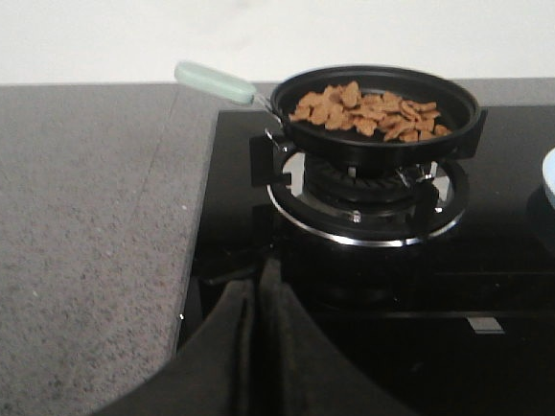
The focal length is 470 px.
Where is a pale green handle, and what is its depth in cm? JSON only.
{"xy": [196, 76], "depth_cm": 35.6}
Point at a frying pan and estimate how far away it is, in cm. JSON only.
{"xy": [342, 148], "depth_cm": 33.1}
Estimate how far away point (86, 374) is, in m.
0.287
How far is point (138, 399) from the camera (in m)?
0.066
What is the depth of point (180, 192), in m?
0.442
